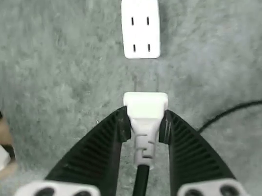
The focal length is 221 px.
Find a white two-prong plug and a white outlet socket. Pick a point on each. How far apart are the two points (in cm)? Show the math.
White two-prong plug: pixel (145, 107), depth ≈ 12.3 cm
White outlet socket: pixel (140, 27), depth ≈ 17.2 cm
Gap across the image ≈ 5.7 cm
Depth gap = 17.2 - 12.3 = 4.9 cm
Straight-line distance = √(gap across the image² + depth gap²) = √(5.7² + 4.9²) = 7.5 cm
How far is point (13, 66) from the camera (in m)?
0.204
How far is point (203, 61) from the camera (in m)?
0.206
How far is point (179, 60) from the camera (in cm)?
20.5
